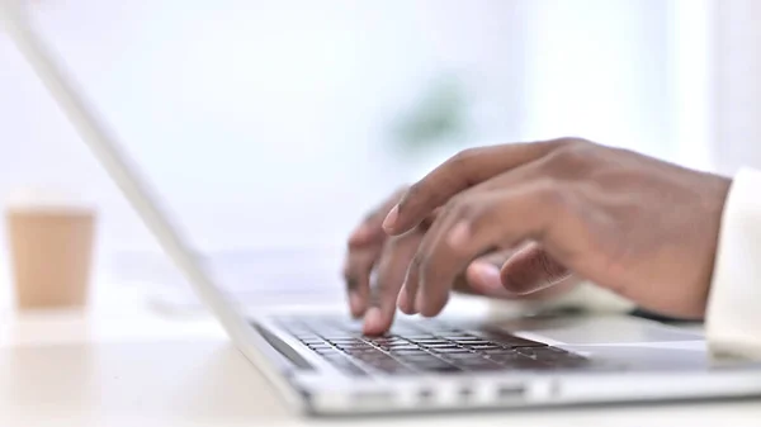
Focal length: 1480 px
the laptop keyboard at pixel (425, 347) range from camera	62.1 cm
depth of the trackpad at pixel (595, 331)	71.3 cm
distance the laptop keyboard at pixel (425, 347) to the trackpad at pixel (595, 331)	12.5 cm
